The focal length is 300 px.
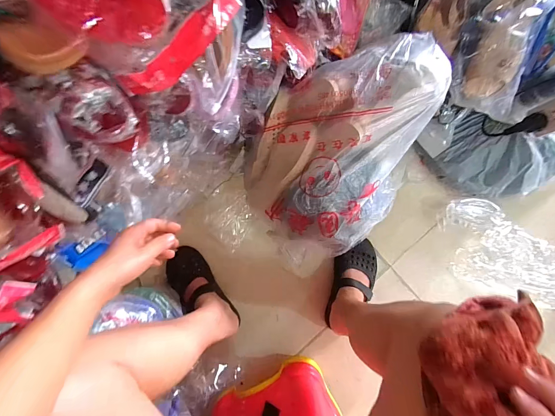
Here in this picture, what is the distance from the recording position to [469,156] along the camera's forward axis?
0.747 metres

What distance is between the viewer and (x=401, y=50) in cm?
54.3

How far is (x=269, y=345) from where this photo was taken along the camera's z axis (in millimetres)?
739

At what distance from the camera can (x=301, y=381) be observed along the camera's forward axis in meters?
0.652

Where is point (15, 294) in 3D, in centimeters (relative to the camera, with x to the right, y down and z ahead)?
(-35.4, 11.7, 39.6)

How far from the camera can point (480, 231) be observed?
76.2 centimetres

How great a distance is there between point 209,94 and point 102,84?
12.6 cm

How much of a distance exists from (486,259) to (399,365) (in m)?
0.559

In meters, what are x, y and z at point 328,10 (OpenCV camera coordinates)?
(0.076, -0.298, 0.448)

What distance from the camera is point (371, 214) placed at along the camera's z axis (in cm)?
61.7

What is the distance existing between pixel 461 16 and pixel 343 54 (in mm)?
231

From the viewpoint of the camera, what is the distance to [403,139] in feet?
1.904

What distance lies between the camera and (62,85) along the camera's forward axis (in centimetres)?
33.2

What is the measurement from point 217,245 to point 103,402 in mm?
432

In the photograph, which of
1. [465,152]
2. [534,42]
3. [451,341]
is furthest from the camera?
[465,152]

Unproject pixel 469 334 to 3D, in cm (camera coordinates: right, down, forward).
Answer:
(16.3, 10.7, 25.2)

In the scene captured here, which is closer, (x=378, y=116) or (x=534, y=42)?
(x=378, y=116)

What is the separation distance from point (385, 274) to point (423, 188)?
0.802 feet

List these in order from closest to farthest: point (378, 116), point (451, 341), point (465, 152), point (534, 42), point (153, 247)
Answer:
point (451, 341), point (153, 247), point (378, 116), point (534, 42), point (465, 152)

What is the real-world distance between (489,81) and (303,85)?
0.384 metres

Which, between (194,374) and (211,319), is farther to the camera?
(194,374)

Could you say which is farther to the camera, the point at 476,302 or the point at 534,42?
the point at 534,42

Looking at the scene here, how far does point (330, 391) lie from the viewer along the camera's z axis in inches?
28.16
